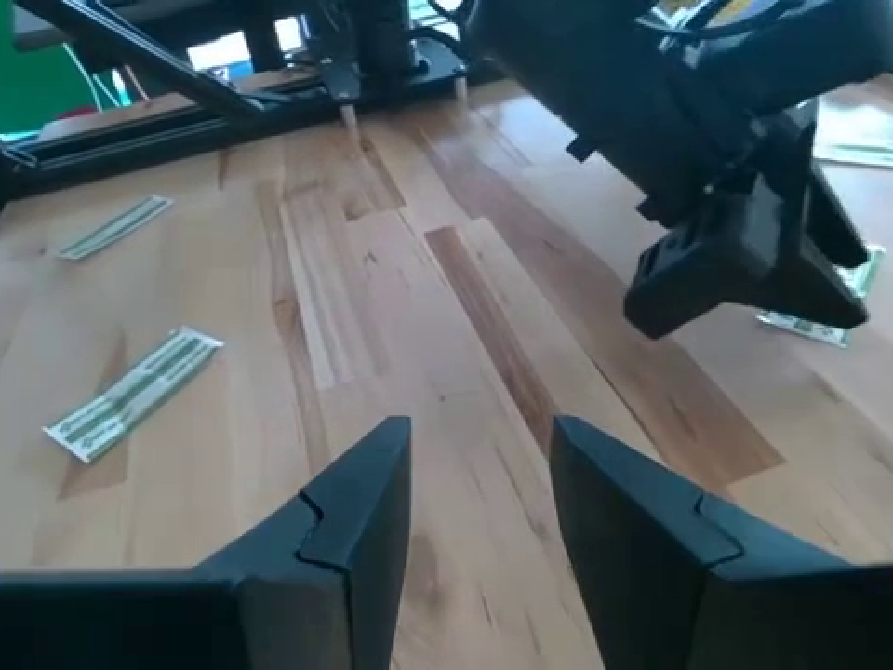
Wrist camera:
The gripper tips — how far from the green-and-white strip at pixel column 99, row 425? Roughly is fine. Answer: That's about 26 cm.
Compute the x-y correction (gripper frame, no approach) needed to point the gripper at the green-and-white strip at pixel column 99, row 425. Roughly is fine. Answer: It's 18 cm left and 9 cm down in the gripper's frame.
